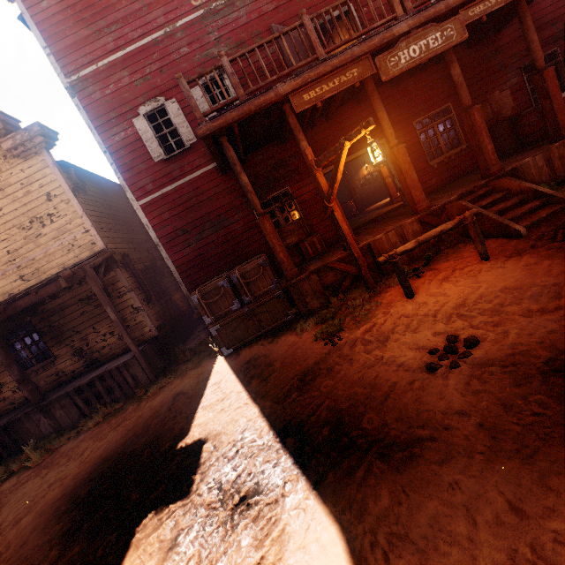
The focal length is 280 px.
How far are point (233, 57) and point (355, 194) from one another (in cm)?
1270

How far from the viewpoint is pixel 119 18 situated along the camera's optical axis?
8.35 m

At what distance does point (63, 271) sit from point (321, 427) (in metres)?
7.20

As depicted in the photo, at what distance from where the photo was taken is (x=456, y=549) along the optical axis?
5.41ft

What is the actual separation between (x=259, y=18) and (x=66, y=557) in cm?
1253

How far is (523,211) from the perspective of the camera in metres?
5.61

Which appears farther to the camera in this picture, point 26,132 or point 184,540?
point 26,132

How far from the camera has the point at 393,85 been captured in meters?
9.05

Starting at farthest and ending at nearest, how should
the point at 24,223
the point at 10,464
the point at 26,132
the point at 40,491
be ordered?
the point at 24,223 → the point at 26,132 → the point at 10,464 → the point at 40,491

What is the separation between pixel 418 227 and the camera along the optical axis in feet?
22.5

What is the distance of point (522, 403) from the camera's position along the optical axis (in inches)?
90.3

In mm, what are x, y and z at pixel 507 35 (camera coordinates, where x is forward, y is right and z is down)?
(9203, 7319, -8038)

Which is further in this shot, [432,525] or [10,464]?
[10,464]

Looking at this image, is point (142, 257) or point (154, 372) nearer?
point (154, 372)

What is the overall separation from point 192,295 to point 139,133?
18.7ft

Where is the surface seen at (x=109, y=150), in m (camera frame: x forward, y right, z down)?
(8.80, -5.41, -4.11)

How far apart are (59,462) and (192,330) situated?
7098 mm

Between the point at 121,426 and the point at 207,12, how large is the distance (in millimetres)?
11538

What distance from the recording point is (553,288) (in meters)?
3.44

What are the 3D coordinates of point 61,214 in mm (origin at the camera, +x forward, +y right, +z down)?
(8852, -6929, -2144)

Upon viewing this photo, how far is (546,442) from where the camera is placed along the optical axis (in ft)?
6.35

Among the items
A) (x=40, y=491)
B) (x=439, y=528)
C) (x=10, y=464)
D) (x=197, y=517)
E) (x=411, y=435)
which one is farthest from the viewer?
(x=10, y=464)

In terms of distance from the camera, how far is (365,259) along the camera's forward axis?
7.14 meters
